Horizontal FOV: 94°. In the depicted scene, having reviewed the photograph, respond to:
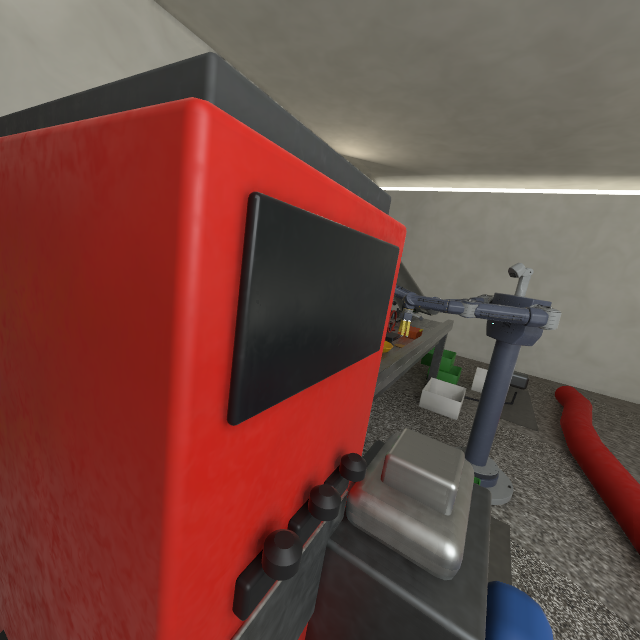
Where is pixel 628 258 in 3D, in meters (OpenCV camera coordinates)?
(4.588, -0.915, 4.448)

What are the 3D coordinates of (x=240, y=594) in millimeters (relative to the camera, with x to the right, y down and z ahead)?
(-136, 470, 512)

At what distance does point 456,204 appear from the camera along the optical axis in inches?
218.73

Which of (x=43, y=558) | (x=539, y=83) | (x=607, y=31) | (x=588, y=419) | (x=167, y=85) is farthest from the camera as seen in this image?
(x=588, y=419)

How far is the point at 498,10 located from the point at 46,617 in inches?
140.45

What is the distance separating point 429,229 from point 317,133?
9.082ft

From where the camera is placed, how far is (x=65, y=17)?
6.563 feet

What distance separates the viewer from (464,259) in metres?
5.574

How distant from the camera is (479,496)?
115.2 cm

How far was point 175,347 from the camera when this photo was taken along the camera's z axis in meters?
0.325

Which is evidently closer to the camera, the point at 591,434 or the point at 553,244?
the point at 591,434

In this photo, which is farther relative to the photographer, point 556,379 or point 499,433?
point 556,379

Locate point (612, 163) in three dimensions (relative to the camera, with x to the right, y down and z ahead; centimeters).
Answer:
(388.2, -207.7, 397.0)

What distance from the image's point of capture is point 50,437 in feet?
1.796

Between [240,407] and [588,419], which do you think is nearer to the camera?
[240,407]

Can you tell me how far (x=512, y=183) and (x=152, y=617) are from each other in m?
6.730

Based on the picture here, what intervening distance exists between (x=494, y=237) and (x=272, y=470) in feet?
19.609

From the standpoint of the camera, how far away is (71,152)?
15.82 inches

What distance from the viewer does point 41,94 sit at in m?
1.988

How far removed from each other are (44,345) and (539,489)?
2.967m

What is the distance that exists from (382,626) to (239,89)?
1.214 meters

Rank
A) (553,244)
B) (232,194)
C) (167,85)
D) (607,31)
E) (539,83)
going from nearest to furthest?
(232,194) < (167,85) < (607,31) < (539,83) < (553,244)

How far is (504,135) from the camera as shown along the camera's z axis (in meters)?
3.672
